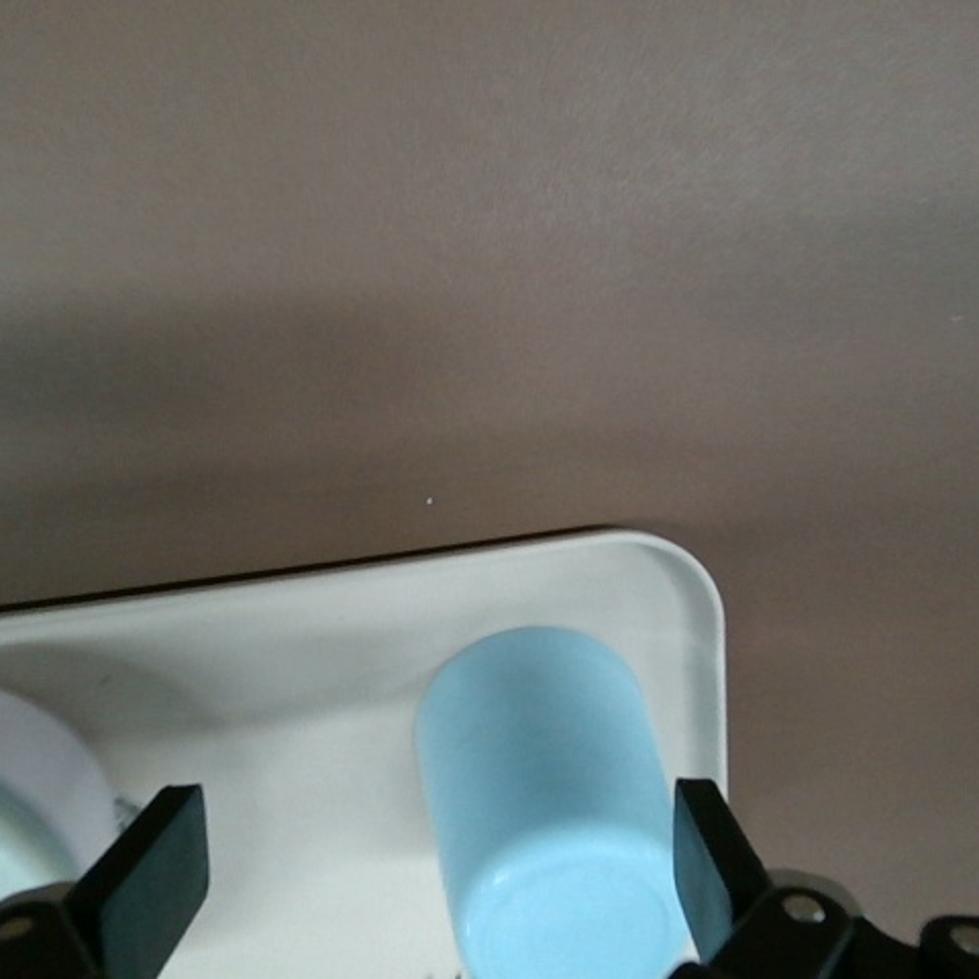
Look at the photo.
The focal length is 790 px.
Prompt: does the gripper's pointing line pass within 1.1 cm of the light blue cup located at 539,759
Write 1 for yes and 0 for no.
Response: 0

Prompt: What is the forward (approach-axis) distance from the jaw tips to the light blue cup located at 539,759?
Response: approximately 0.032 m

